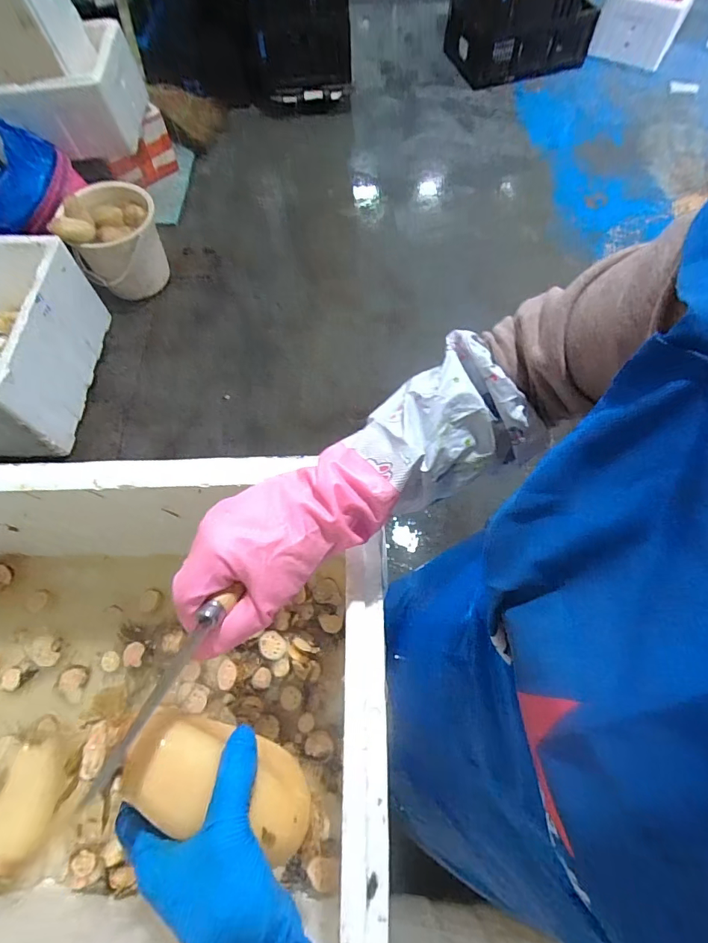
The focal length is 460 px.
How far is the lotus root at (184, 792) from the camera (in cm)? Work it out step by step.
Edge pixels: (126, 757), (310, 815)
Actual span ≈ 12.1 cm
Span in pixels = √((310 - 126)² + (815 - 757)²) = 193 px
Distance = focal length · actual span / span in pixels = 460 · 12.1 / 193 = 28.8 cm
